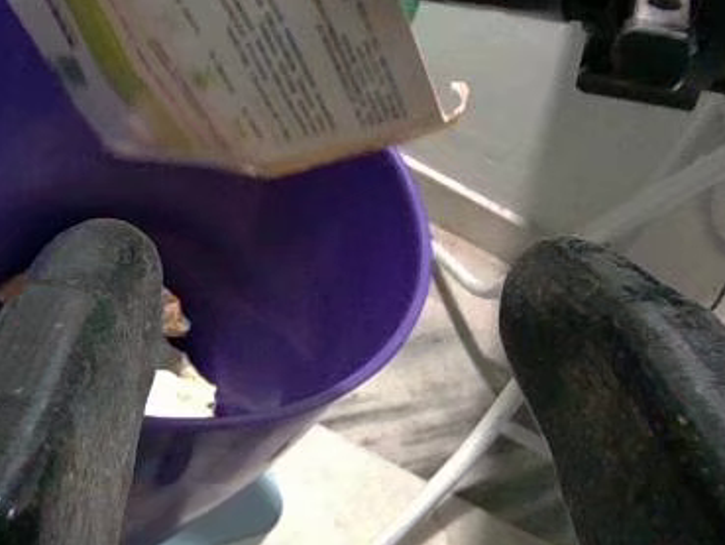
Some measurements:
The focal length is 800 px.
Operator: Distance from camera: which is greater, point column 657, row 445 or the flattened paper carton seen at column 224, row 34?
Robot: the flattened paper carton seen at column 224, row 34
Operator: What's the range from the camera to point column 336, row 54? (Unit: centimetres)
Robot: about 23.1 cm
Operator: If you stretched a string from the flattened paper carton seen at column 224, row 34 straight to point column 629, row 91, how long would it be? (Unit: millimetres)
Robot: about 125 mm
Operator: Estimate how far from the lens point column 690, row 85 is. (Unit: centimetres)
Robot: about 17.5 cm
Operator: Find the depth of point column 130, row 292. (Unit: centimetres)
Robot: about 8.2 cm
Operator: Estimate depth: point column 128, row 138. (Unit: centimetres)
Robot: about 31.4 cm
